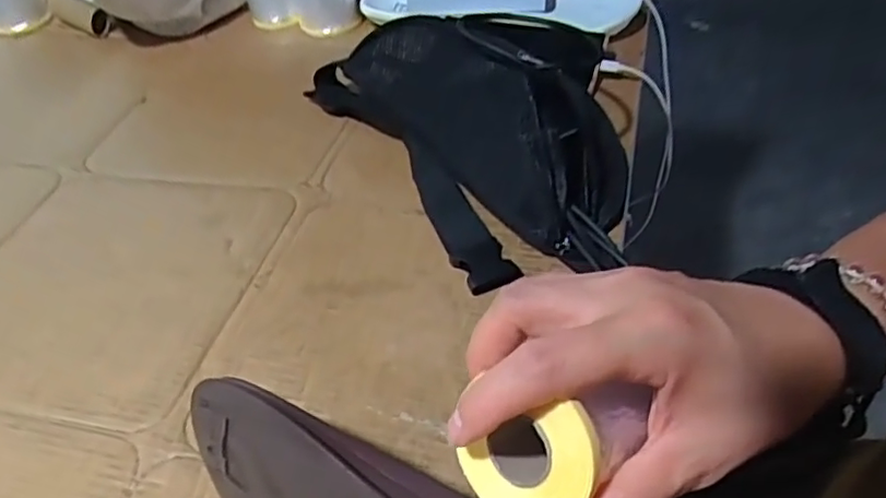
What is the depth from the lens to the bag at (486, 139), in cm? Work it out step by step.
Edges: (308, 98), (595, 100)
Real size across the line of sight ≈ 22.5 cm
Size in pixels = sqrt((595 - 308)^2 + (100 - 98)^2) = 287 px
Focal length ≈ 640 px
Depth = focal length * real size / size in pixels = 640 * 22.5 / 287 = 50.2 cm
